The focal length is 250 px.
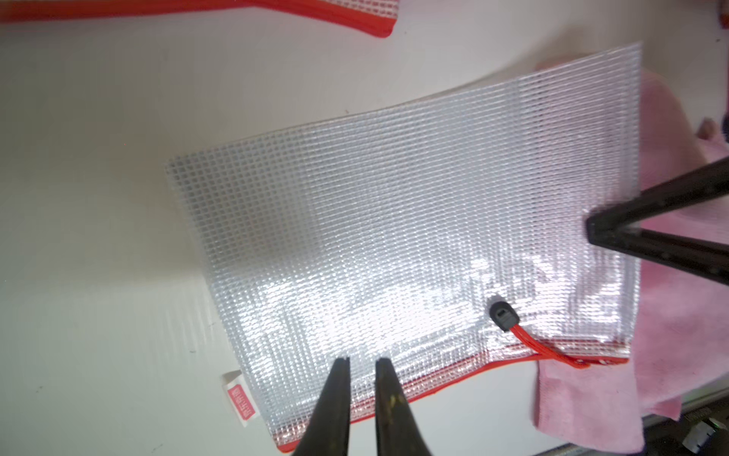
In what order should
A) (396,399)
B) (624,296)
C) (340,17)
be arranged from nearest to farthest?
(396,399) < (340,17) < (624,296)

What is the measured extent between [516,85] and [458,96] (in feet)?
0.116

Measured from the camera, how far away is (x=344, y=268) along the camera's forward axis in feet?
0.474

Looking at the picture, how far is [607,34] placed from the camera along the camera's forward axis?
5.87 inches

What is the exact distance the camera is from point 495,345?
178 millimetres

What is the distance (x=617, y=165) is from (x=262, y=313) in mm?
229

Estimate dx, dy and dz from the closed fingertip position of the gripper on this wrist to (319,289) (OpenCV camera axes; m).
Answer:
(-0.025, -0.017, 0.049)

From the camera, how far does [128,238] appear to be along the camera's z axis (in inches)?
4.71

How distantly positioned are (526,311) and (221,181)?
202 mm

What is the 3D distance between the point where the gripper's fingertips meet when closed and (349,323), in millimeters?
56

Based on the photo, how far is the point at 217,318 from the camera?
13.8 centimetres

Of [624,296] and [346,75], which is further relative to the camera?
[624,296]

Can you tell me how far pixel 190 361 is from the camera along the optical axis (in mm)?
139

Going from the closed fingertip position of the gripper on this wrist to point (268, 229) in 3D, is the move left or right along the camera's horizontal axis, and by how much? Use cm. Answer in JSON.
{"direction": "left", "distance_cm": 5.0}

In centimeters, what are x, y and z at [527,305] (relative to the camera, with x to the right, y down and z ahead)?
(11.2, 5.0, 17.3)

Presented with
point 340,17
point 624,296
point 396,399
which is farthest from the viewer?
point 624,296

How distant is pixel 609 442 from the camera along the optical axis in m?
0.203

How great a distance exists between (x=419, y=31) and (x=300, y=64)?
6.3cm

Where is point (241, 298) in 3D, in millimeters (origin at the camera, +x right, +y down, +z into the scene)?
(-66, 36, 138)

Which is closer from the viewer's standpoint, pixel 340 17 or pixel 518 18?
pixel 340 17

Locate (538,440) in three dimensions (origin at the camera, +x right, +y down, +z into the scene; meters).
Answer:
(0.163, 0.186, 0.236)

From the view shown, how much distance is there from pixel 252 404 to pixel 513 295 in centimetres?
17.7

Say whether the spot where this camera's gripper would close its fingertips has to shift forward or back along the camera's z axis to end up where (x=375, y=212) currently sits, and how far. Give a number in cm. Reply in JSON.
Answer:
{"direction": "forward", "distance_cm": 4.7}

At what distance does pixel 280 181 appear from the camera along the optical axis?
13.0 cm

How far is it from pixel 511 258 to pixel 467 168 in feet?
0.208

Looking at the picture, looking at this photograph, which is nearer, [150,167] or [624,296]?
[150,167]

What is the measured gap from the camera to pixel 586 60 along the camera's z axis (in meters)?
0.145
